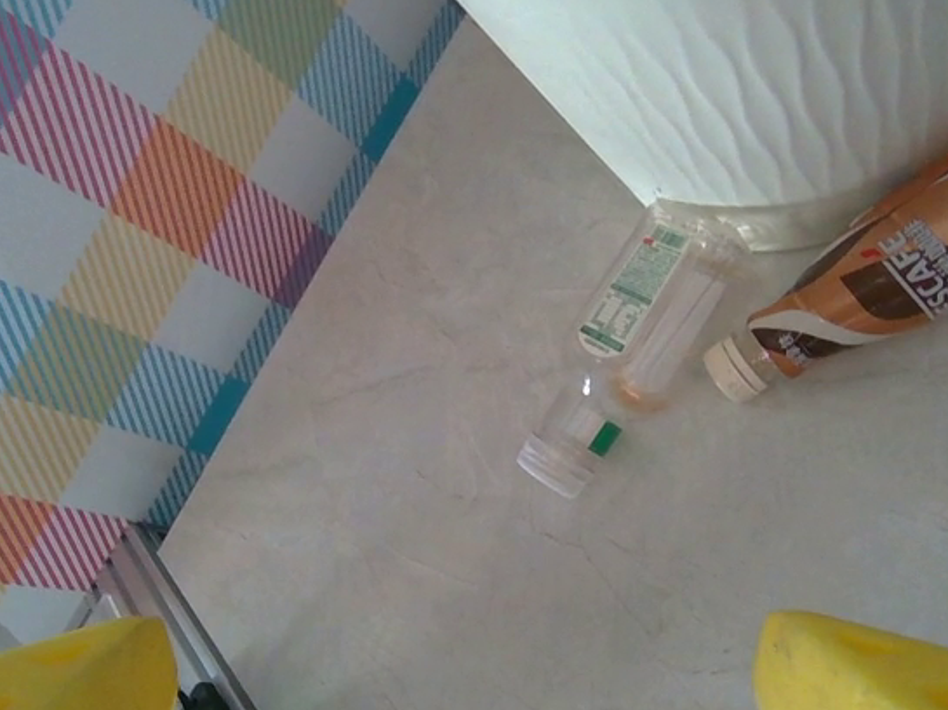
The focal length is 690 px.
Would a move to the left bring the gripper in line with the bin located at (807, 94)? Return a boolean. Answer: False
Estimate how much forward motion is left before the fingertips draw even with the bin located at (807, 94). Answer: 0.217 m
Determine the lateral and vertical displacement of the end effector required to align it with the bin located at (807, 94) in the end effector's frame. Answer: Right: 0.134 m and up: 0.060 m
